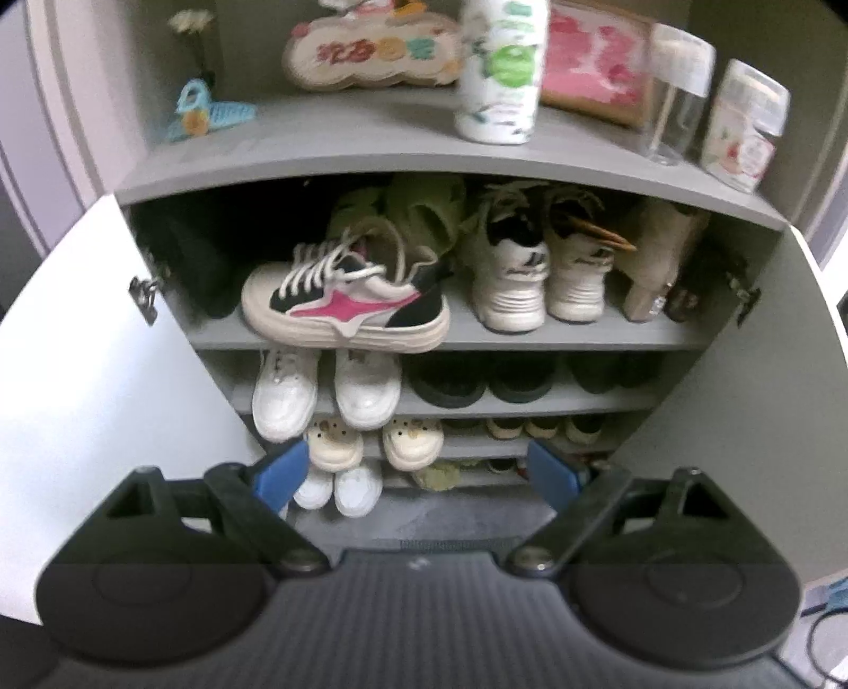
<question>Suppose a laser rangefinder on the camera measures both. Which reflection returns sooner, the white shoe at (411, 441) or the pink-and-white sneaker at (337, 295)?</question>
<answer>the pink-and-white sneaker</answer>
<question>A laser rangefinder at the camera fires one pulse that strikes both the pink-and-white sneaker at (337, 295) and the white shoe. Does the reflection off the pink-and-white sneaker at (337, 295) come back earlier?</question>
<answer>yes</answer>
